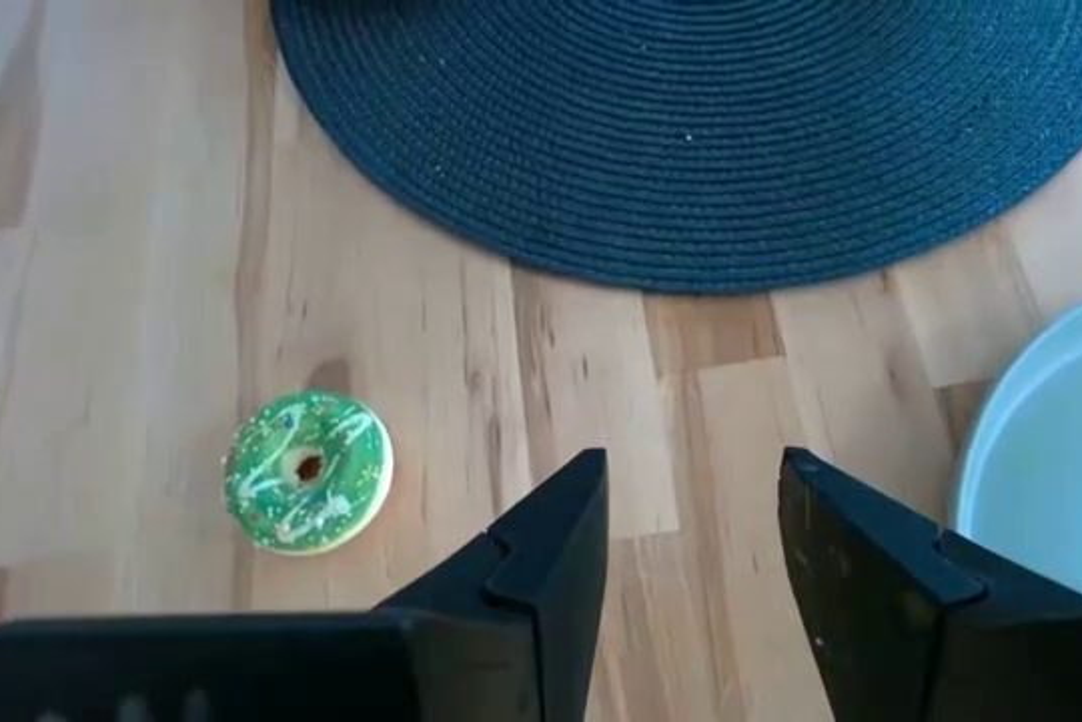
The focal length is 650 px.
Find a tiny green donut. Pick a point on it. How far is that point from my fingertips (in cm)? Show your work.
Where the fingertips would meet: pixel (701, 474), depth ~ 10.9 cm
Tiny green donut: pixel (309, 460), depth ~ 19.8 cm
Ahead = object depth - fingertip depth = 19.8 - 10.9 = 8.9 cm
Right of the fingertips ~ -11.2 cm
Down from the fingertips ~ 1.1 cm
Straight-line distance = sqrt(ahead**2 + right**2 + down**2) = sqrt(8.9**2 + (-11.2)**2 + 1.1**2) = 14.3 cm
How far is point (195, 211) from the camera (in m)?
0.247
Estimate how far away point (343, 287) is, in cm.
23.4
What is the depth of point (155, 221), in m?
0.246
